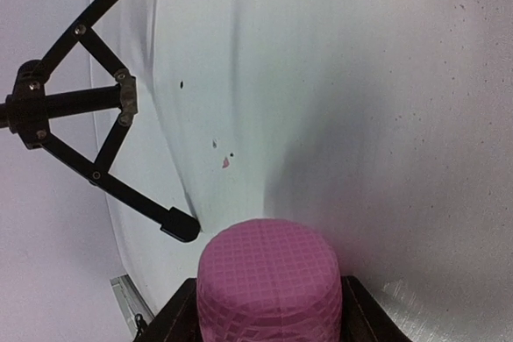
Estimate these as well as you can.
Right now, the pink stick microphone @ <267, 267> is 1 in from the gripper tips.
